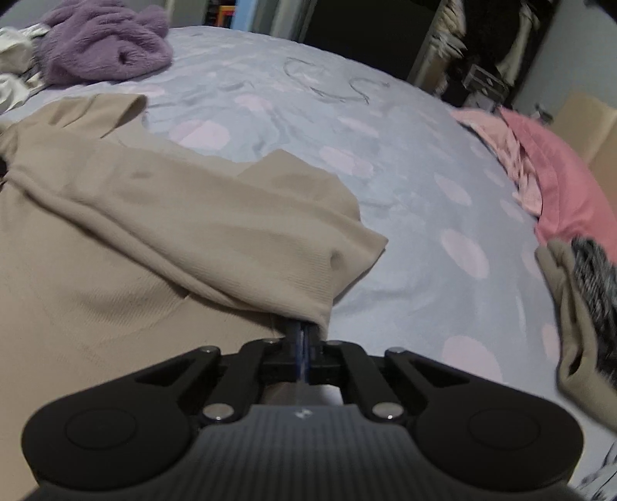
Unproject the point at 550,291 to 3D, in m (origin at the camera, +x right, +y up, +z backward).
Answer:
(0.373, -0.047, -0.315)

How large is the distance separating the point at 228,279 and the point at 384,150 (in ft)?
1.16

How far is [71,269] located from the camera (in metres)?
0.15

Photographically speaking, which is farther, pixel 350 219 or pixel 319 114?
pixel 319 114

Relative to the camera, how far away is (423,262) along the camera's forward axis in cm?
25.7

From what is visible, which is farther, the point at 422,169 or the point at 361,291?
the point at 422,169

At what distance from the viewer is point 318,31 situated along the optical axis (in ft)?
5.61

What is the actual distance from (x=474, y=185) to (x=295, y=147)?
13.90 inches

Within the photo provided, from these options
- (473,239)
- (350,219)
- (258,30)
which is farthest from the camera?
(258,30)

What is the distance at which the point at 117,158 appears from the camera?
0.670 ft

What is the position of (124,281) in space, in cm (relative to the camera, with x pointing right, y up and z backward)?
(-10.9, -1.3, -15.2)

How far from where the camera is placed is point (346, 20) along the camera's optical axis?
1.59m

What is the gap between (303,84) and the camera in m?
0.55

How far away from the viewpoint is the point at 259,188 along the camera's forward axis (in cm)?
22.0

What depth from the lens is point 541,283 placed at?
32.0cm

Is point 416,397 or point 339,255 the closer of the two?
point 416,397

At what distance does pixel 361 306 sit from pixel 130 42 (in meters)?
0.60

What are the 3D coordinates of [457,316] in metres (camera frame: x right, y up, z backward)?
(0.134, -0.048, -0.224)

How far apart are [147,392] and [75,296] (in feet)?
0.43

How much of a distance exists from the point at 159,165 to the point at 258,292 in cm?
14.8

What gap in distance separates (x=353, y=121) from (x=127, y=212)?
0.41m

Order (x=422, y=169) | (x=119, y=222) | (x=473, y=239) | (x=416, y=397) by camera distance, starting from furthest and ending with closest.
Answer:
(x=422, y=169), (x=473, y=239), (x=119, y=222), (x=416, y=397)

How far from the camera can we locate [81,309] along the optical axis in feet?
0.44
